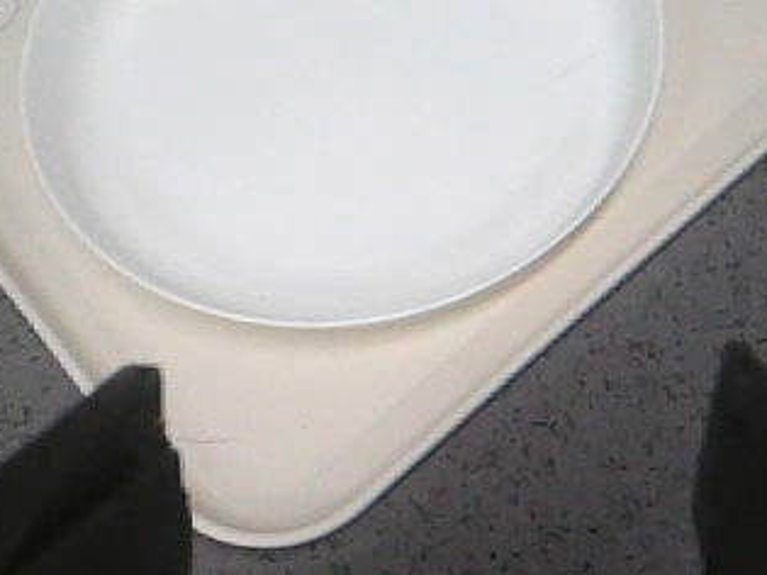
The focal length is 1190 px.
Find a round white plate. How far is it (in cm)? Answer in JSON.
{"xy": [344, 62], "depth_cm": 35.8}
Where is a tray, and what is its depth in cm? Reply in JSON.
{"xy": [295, 427], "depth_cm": 30.3}
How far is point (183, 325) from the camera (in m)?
0.319
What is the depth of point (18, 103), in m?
0.361
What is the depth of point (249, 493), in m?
0.295
